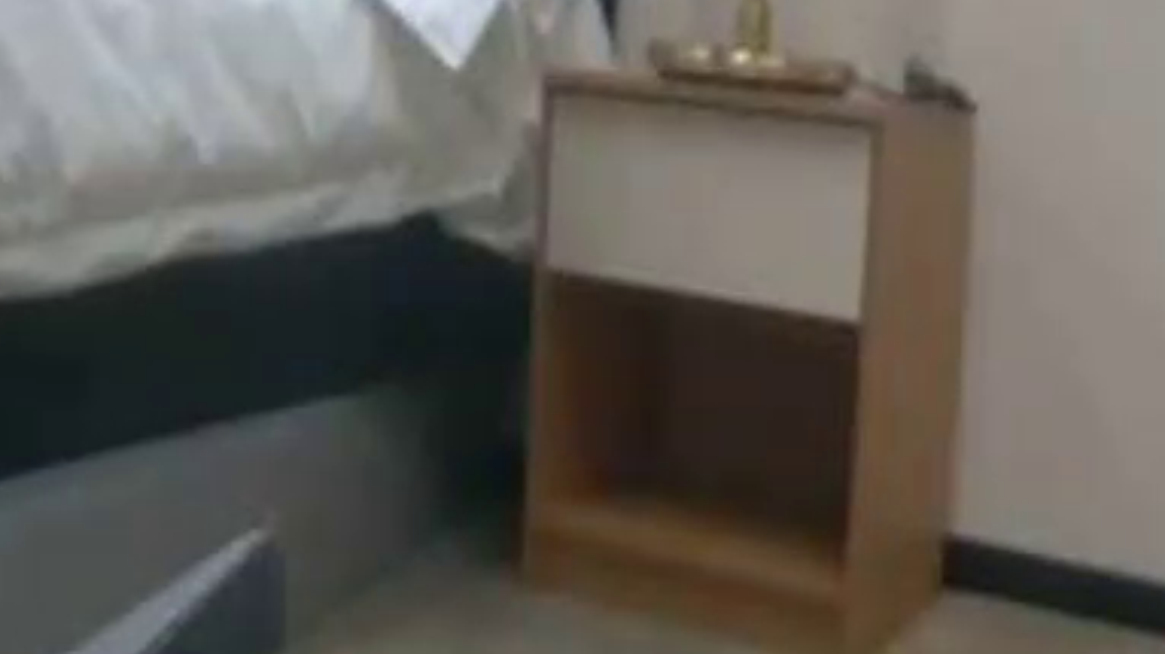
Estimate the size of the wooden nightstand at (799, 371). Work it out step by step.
True size ≈ 47.7 cm
Opposite edges: (533, 355), (955, 381)
Size in the image = √((955 − 533)² + (381 − 355)²) = 423 px
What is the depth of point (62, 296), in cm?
114.5
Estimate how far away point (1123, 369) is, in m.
1.722
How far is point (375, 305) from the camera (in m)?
1.527
